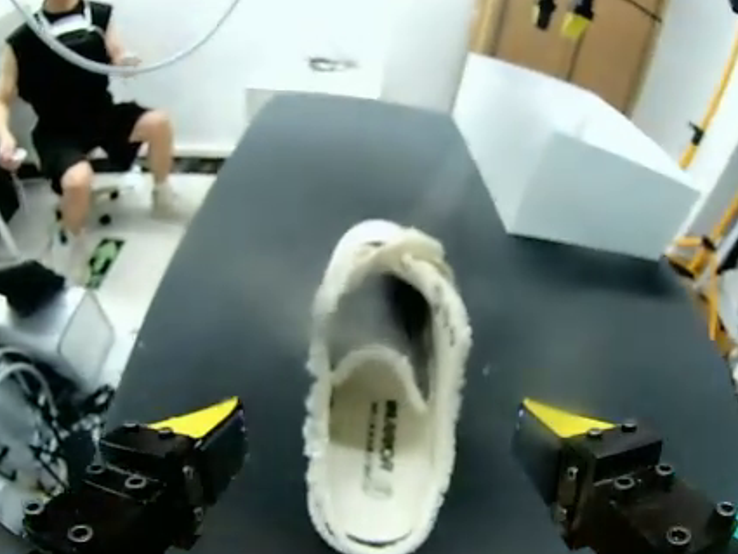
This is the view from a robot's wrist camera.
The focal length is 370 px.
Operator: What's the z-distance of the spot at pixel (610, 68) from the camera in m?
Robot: approx. 1.114 meters
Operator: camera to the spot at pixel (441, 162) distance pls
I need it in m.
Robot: approx. 0.525 meters
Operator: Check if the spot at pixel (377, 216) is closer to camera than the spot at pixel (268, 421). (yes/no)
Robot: no
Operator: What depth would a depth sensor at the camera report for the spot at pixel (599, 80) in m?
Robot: approx. 1.159 meters
